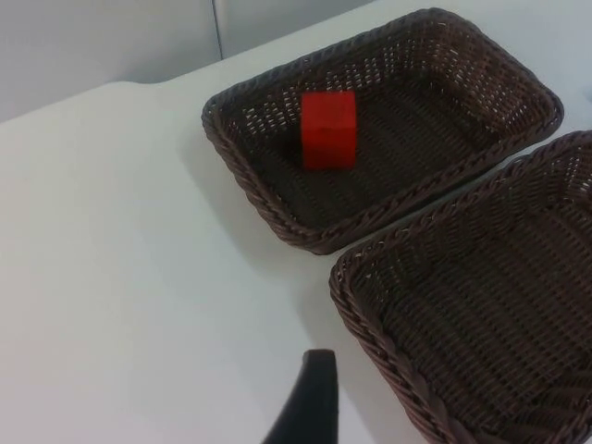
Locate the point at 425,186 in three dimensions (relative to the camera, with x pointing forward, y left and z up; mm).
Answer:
(459, -102, 37)

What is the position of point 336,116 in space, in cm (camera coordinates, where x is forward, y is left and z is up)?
(50.2, -3.2, 10.3)

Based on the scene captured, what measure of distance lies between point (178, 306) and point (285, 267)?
9.7 cm

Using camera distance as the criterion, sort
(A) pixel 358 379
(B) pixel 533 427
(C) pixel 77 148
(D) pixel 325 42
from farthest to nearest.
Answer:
1. (D) pixel 325 42
2. (C) pixel 77 148
3. (A) pixel 358 379
4. (B) pixel 533 427

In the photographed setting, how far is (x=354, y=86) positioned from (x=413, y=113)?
0.065 metres

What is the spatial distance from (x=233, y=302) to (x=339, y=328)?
9.2cm

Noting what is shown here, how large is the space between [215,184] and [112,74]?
0.624 feet

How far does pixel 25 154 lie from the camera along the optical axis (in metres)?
0.573

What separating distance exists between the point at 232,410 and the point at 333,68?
1.075 ft

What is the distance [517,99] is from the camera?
53.6 cm

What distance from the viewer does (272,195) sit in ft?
1.504

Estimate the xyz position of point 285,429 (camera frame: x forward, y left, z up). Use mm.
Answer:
(85, 2, -29)

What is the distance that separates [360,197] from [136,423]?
26.5 cm

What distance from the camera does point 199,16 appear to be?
24.65 inches

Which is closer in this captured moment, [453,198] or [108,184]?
[453,198]

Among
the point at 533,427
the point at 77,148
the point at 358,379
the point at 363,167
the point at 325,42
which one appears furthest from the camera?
the point at 325,42

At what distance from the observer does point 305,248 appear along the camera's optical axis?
435 mm

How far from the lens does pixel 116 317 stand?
18.69 inches

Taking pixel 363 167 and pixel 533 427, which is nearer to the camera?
pixel 533 427

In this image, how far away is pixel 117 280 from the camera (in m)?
0.494

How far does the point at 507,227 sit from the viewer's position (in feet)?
1.637

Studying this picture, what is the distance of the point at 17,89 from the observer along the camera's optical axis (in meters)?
0.580

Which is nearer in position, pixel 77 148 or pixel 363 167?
pixel 363 167
